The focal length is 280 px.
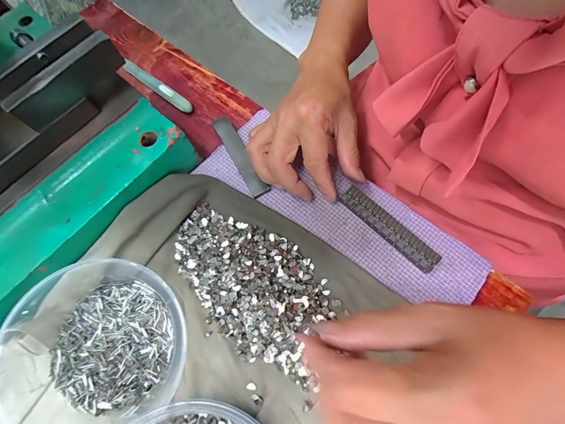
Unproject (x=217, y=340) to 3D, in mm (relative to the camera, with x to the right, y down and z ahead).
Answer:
(-52, 104, 223)

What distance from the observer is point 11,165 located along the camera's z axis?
204mm

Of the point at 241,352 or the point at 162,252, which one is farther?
the point at 162,252

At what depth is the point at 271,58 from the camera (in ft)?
4.276

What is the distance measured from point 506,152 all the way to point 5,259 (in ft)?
1.153

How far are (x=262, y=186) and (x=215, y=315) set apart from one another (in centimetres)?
12.1

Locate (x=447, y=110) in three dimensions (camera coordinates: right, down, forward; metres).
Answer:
(0.113, -0.069, 0.189)

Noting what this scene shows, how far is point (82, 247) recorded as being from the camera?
0.227 meters

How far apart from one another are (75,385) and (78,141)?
0.187m

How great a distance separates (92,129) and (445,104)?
271 mm

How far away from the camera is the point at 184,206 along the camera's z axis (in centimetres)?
24.7

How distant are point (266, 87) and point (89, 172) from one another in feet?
3.889

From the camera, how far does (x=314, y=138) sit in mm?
225

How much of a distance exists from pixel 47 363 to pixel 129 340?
0.248 ft

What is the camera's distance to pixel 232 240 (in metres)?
0.240

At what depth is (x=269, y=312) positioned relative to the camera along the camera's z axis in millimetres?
209

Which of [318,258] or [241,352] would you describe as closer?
[241,352]

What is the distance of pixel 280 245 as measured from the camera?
24.2 cm

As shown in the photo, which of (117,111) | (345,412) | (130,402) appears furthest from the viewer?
(117,111)

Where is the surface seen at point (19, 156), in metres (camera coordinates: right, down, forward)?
(-0.195, -0.041, 0.205)

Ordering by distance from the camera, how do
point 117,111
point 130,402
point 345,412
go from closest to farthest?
point 345,412
point 130,402
point 117,111

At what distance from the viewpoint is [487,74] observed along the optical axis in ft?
0.485
